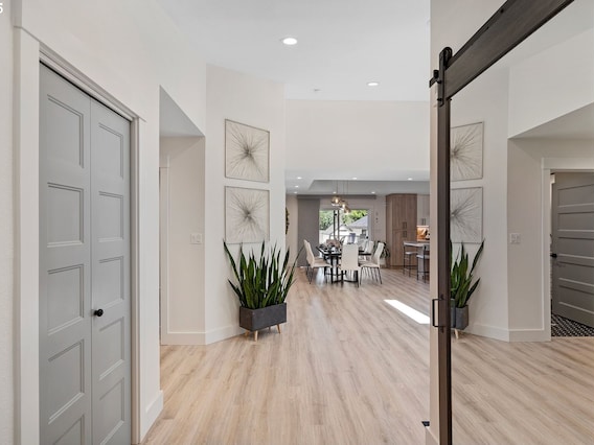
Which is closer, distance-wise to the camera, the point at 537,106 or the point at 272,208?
the point at 537,106

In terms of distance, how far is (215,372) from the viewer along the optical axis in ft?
10.7

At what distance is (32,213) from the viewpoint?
1.23 metres

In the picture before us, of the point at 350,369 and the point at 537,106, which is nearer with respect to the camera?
the point at 537,106

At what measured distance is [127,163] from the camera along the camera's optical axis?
2172 millimetres

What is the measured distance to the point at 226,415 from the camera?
2.55 m

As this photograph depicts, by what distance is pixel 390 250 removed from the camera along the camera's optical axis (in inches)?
486

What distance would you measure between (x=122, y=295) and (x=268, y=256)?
8.50ft

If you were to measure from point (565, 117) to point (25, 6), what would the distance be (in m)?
1.64

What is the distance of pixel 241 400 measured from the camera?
276 centimetres

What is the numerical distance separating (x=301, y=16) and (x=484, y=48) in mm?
2053

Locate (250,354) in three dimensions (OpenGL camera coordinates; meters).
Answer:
(-0.47, -1.32, -3.71)

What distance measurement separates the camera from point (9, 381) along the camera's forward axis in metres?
1.14

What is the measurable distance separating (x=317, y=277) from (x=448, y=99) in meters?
8.42

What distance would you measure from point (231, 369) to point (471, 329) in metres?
2.37

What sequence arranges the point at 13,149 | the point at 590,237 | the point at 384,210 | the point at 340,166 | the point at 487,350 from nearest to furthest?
the point at 590,237 < the point at 13,149 < the point at 487,350 < the point at 340,166 < the point at 384,210

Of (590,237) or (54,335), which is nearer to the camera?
(590,237)

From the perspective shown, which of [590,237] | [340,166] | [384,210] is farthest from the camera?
[384,210]

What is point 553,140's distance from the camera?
1.02 meters

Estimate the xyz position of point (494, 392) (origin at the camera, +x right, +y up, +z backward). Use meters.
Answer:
(0.71, -0.61, -1.35)

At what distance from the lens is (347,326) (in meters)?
4.88

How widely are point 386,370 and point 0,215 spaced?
312 centimetres

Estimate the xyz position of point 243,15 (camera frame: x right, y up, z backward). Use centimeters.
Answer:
(-44, 170, -303)
